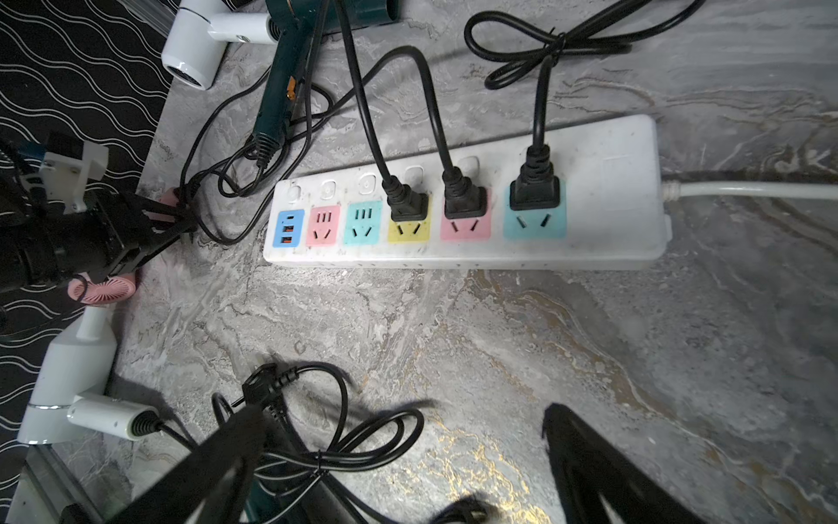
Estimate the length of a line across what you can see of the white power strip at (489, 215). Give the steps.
Real size ≈ 29.6 cm
Edges: (263, 251), (660, 188)
Size in the image = sqrt((660 - 263)^2 + (251 - 188)^2) = 402 px
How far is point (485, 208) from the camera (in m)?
0.190
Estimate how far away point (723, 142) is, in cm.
16.9
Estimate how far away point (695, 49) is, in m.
0.185
